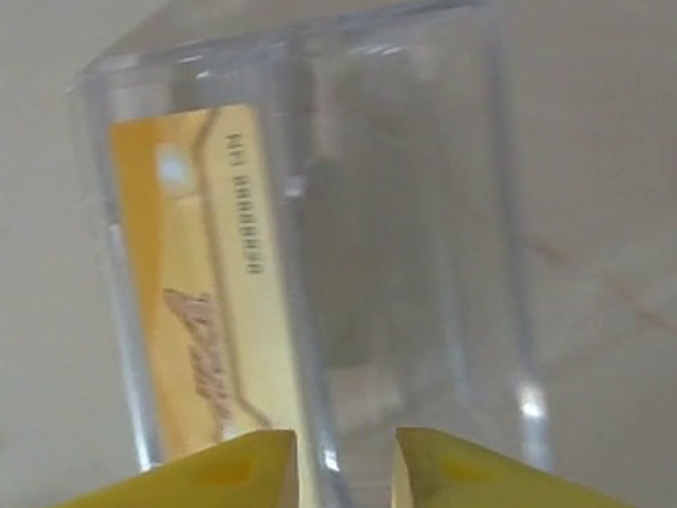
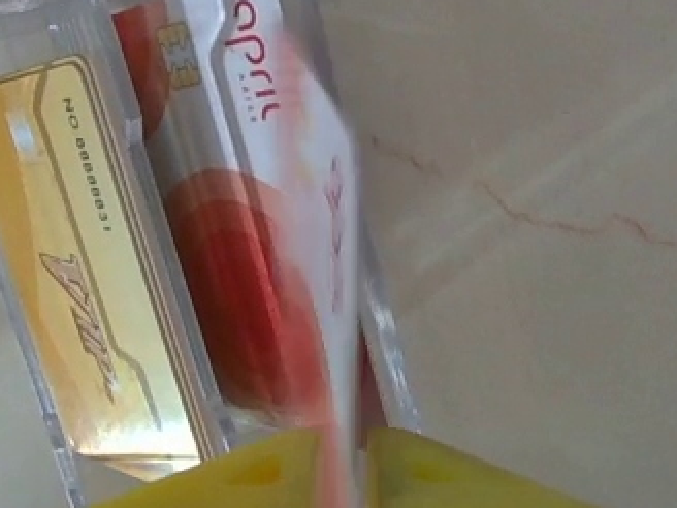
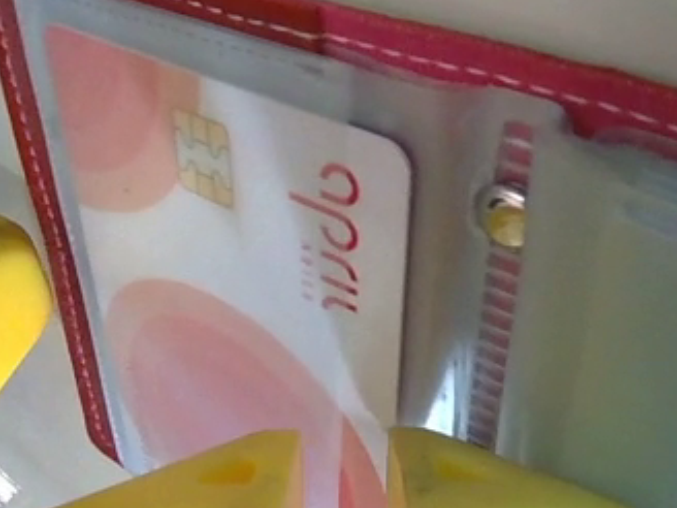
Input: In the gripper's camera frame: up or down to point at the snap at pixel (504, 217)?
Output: Up
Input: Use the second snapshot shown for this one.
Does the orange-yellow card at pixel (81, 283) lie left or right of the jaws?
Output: Left
